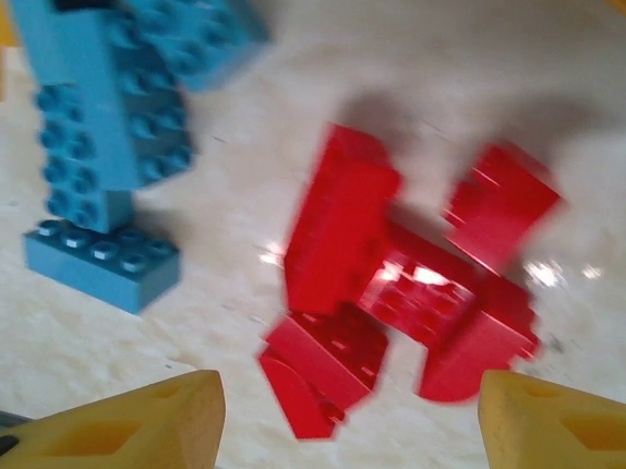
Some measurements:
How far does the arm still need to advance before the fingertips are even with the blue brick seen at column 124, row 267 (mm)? 94 millimeters
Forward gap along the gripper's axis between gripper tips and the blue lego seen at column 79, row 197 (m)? 0.111 meters
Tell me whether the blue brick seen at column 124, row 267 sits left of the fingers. yes
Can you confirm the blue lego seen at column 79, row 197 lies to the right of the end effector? no
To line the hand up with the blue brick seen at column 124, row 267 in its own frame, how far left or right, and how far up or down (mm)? 100 millimeters to the left, 25 millimeters down
